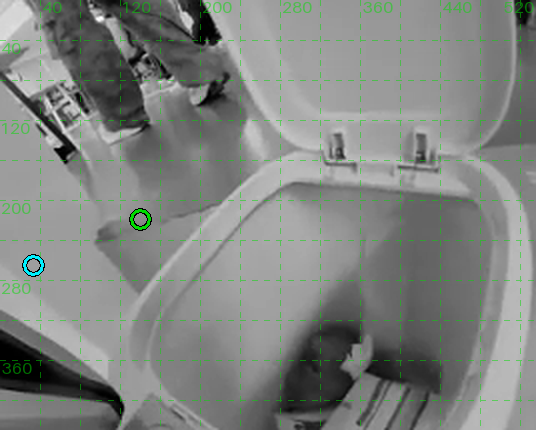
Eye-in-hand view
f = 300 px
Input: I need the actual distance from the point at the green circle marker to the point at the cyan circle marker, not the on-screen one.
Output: Around 21.8 centimetres.
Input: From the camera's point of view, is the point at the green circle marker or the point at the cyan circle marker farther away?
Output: The point at the green circle marker sits farther back.
